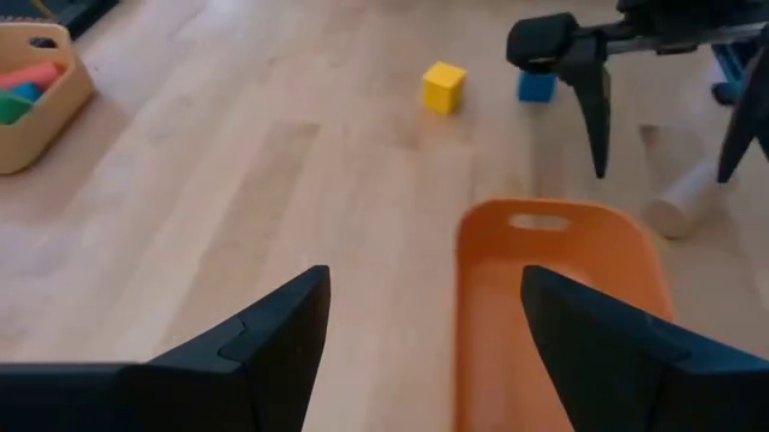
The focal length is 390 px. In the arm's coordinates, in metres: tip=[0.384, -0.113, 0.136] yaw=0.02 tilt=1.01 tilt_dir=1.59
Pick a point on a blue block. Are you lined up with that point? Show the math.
Blue block: at (535, 84)
Going straight down, the gripper lands at: (406, 405)
Gap right in the picture ≈ 0.126 m
Gap up in the picture ≈ 0.268 m
Picture right, in the arm's axes = (cos(yaw), sin(yaw)) = (cos(0.02), sin(0.02)) = (1.000, 0.020)
Picture up, in the arm's axes = (-sin(yaw), cos(yaw)) = (-0.020, 1.000)
Move = gap right * picture right + gap up * picture up = 0.126 * (1.000, 0.020) + 0.268 * (-0.020, 1.000) = (0.121, 0.271) m
Goal = tip + move = (0.384, -0.113) + (0.121, 0.271) = (0.505, 0.158) m
Length of the move = sqrt(0.121^2 + 0.271^2) = 0.297 m
Lined up (within 0.02 m)? 0.297 >= 0.02, so no
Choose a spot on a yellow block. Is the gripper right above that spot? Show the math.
Yellow block: at (441, 79)
Going straight down, the gripper lands at: (406, 405)
Gap right in the picture ≈ 0.038 m
Gap up in the picture ≈ 0.264 m
Picture right, in the arm's axes = (cos(yaw), sin(yaw)) = (cos(0.02), sin(0.02)) = (1.000, 0.020)
Picture up, in the arm's axes = (-sin(yaw), cos(yaw)) = (-0.020, 1.000)
Move = gap right * picture right + gap up * picture up = 0.038 * (1.000, 0.020) + 0.264 * (-0.020, 1.000) = (0.033, 0.265) m
Goal = tip + move = (0.384, -0.113) + (0.033, 0.265) = (0.417, 0.152) m
Length of the move = sqrt(0.033^2 + 0.265^2) = 0.267 m
Lined up (within 0.02 m)? 0.267 >= 0.02, so no
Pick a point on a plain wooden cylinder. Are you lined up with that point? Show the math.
Plain wooden cylinder: at (677, 210)
Going straight down, the gripper lands at: (406, 405)
Gap right in the picture ≈ 0.190 m
Gap up in the picture ≈ 0.117 m
Picture right, in the arm's axes = (cos(yaw), sin(yaw)) = (cos(0.02), sin(0.02)) = (1.000, 0.020)
Picture up, in the arm's axes = (-sin(yaw), cos(yaw)) = (-0.020, 1.000)
Move = gap right * picture right + gap up * picture up = 0.190 * (1.000, 0.020) + 0.117 * (-0.020, 1.000) = (0.188, 0.121) m
Goal = tip + move = (0.384, -0.113) + (0.188, 0.121) = (0.572, 0.008) m
Length of the move = sqrt(0.188^2 + 0.121^2) = 0.224 m
Lined up (within 0.02 m)? 0.224 >= 0.02, so no
